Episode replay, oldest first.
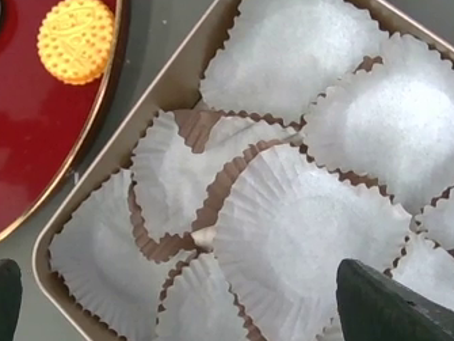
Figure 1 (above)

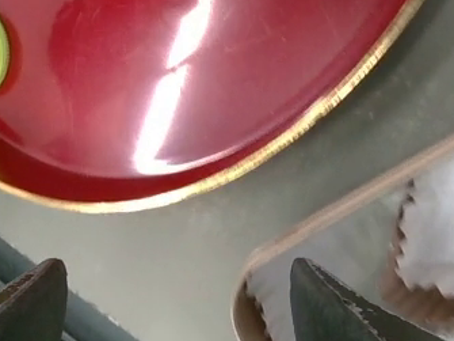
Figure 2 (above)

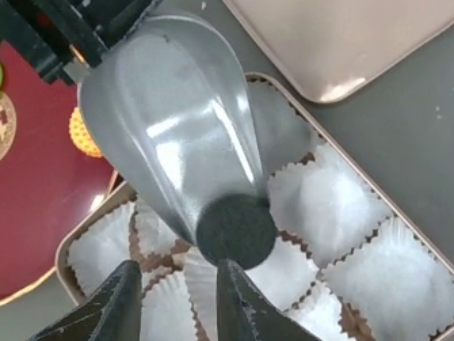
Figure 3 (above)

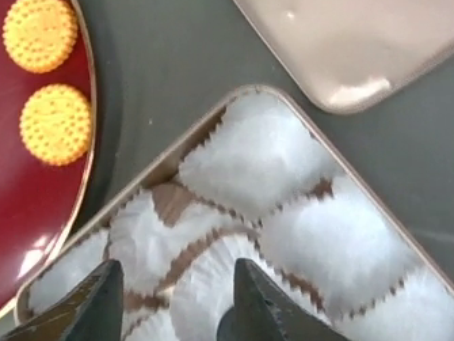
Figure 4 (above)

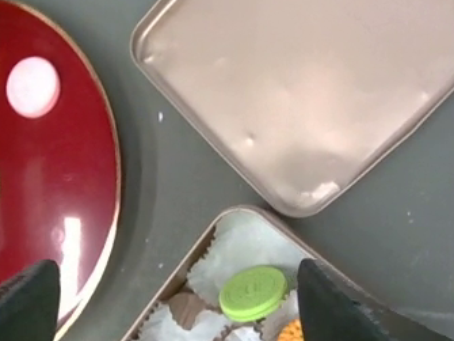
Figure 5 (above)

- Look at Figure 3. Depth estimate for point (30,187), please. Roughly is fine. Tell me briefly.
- Approximately 41cm.
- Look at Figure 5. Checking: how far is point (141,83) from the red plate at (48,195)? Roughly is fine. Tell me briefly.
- Close to 11cm.
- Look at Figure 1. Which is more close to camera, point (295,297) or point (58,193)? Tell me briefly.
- The closer one is point (295,297).
